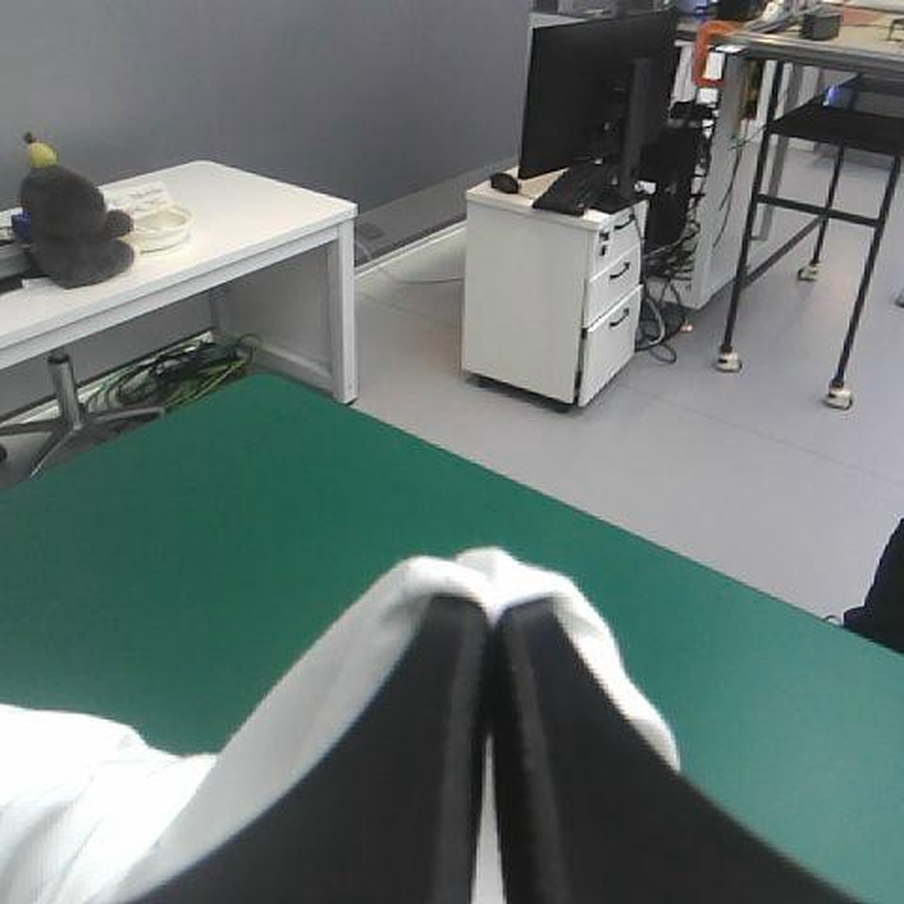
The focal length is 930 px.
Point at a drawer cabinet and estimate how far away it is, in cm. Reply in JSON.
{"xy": [548, 281], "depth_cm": 250.3}
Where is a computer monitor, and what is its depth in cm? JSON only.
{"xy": [596, 85], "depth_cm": 252.0}
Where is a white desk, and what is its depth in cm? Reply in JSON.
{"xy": [236, 208], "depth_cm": 233.3}
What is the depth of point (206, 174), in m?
2.559
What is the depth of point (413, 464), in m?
1.064
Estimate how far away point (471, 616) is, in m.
0.107
